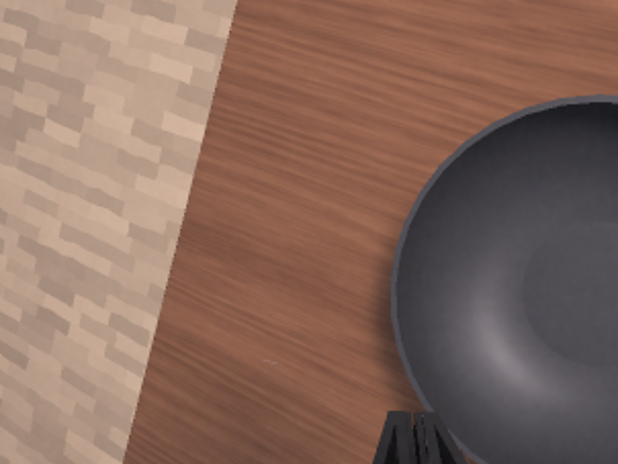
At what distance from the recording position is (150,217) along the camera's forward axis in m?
1.508

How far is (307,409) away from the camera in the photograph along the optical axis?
0.405 meters

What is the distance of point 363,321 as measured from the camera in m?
0.385

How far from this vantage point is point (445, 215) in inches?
12.98

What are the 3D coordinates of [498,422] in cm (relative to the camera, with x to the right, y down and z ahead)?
(9.1, 9.2, 32.2)

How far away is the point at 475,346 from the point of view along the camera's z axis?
338 mm

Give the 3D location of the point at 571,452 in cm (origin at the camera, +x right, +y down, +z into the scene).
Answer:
(12.2, 10.2, 30.7)

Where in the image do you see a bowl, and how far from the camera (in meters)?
(610,303), 0.315 meters

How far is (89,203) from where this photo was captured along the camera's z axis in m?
1.598

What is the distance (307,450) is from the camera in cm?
40.5

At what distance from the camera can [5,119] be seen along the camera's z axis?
1731mm
